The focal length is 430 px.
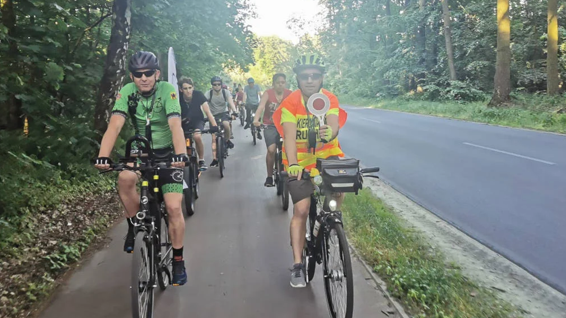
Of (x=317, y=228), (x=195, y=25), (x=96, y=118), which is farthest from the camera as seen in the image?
(x=195, y=25)

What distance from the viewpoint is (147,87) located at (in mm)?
3778

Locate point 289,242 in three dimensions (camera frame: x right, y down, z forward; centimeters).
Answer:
(7, 100, 518)

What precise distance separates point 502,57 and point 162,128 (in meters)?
20.8

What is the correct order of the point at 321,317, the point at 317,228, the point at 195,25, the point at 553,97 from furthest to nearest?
the point at 553,97 → the point at 195,25 → the point at 317,228 → the point at 321,317

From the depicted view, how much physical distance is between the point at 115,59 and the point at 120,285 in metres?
5.53

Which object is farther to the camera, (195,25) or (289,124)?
(195,25)

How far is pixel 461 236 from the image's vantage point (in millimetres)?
5507

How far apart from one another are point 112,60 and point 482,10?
27.9 m

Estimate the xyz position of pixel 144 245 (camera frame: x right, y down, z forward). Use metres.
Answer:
(-1.05, 0.66, 3.27)

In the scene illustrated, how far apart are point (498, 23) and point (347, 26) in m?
28.9

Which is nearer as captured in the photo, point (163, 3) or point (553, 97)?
point (163, 3)

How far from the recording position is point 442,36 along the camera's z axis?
32.7 m

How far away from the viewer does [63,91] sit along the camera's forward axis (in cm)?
862

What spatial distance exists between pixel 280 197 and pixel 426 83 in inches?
1111

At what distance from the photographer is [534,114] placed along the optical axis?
1727 centimetres

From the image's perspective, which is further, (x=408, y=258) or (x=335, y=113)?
(x=408, y=258)

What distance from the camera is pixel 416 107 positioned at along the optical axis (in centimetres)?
2740

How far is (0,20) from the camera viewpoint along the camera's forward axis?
19.8 ft

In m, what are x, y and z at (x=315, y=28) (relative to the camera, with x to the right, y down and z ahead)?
(4.45, -18.05, 59.45)

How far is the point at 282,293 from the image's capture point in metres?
3.86

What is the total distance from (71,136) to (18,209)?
270 centimetres

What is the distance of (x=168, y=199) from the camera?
3.70m
